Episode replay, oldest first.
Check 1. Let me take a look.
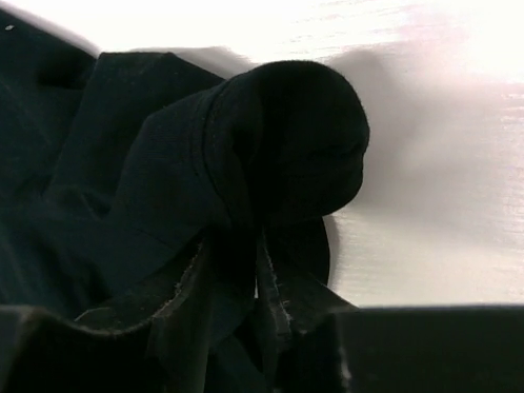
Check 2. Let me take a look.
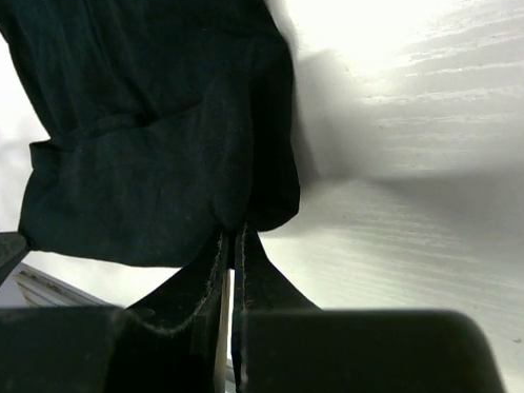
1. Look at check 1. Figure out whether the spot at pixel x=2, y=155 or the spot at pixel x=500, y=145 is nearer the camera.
The spot at pixel x=500, y=145
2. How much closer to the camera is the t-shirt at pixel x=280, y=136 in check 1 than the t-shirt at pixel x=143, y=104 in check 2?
7.6 centimeters
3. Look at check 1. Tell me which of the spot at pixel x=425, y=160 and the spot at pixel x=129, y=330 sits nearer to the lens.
The spot at pixel x=129, y=330
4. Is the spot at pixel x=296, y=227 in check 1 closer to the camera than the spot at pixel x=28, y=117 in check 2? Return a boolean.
True
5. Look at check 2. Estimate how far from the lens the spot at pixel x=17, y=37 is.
26.8 centimeters
